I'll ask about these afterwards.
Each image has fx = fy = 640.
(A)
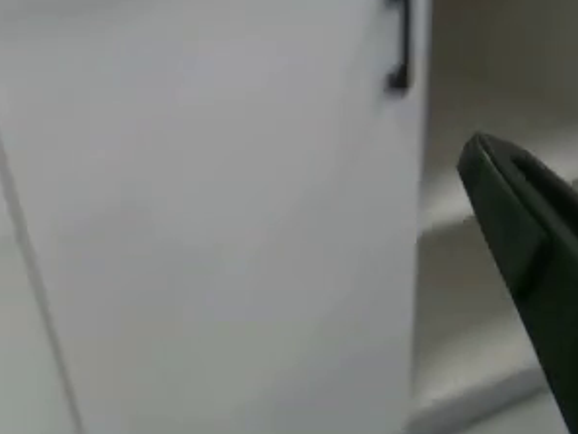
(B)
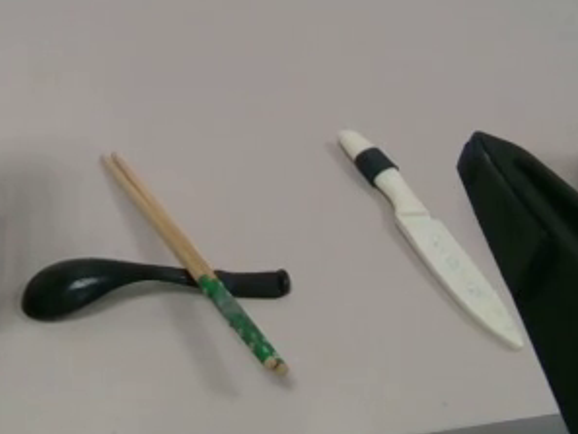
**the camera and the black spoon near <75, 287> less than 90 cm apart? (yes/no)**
yes

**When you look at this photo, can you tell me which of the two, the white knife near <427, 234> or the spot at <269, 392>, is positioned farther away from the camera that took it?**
the white knife near <427, 234>

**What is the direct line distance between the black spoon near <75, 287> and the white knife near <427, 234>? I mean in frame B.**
22.8 cm

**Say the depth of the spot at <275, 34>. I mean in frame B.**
65.2 cm

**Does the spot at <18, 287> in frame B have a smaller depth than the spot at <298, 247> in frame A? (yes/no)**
yes

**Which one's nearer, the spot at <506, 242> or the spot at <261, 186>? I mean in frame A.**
the spot at <506, 242>

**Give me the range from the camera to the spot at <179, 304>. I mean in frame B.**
38.8 cm

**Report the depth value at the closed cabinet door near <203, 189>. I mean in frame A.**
56.2 cm

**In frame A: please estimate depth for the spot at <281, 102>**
56.3 cm

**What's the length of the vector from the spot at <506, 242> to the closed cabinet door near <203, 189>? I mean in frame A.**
45.8 cm

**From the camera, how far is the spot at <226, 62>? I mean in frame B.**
60.3 cm

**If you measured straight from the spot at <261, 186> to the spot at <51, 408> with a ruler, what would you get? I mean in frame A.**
28.8 cm

